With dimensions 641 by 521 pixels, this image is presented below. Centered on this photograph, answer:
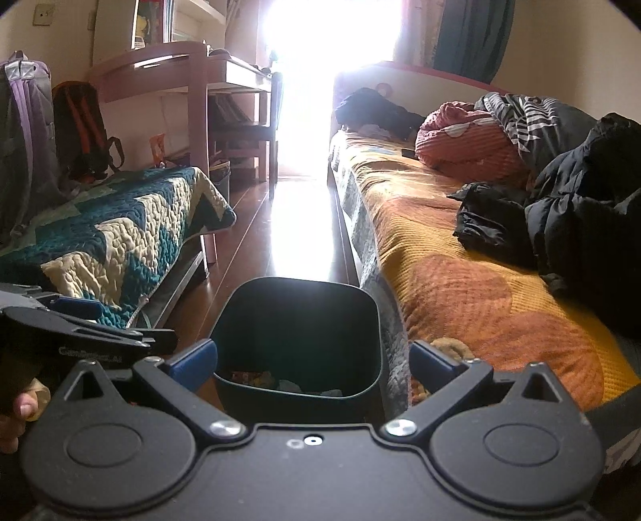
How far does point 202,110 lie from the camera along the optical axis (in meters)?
0.752

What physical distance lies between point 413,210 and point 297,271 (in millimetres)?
605

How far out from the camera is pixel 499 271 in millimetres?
306

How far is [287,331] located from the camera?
19.37 inches

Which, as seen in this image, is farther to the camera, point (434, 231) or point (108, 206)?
point (108, 206)

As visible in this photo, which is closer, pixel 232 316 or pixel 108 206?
pixel 232 316

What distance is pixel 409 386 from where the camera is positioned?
0.276 metres

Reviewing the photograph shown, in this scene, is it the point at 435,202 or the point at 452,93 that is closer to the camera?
the point at 435,202

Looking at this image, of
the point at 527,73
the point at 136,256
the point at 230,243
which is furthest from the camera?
the point at 527,73

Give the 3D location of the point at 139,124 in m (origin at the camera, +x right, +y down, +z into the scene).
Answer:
(-0.757, -0.648, 1.010)

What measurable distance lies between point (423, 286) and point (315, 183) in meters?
1.709

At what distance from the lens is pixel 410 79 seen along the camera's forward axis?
153.4cm

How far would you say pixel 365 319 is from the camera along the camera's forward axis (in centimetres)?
44.7

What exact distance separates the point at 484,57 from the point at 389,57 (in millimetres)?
684

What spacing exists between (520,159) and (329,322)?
0.536 meters

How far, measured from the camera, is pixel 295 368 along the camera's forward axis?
502 mm

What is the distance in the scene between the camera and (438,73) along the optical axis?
150.2 centimetres

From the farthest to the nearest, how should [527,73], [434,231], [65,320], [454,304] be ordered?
[527,73] > [434,231] > [454,304] > [65,320]

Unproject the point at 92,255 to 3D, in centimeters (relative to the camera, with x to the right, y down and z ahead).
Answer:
(-33.8, -2.8, 36.3)

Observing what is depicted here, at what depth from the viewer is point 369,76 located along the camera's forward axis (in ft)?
5.066

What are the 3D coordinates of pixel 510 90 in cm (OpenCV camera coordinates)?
(137.0, -128.7, 145.2)

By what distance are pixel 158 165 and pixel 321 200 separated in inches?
35.24

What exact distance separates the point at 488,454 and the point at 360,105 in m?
1.657
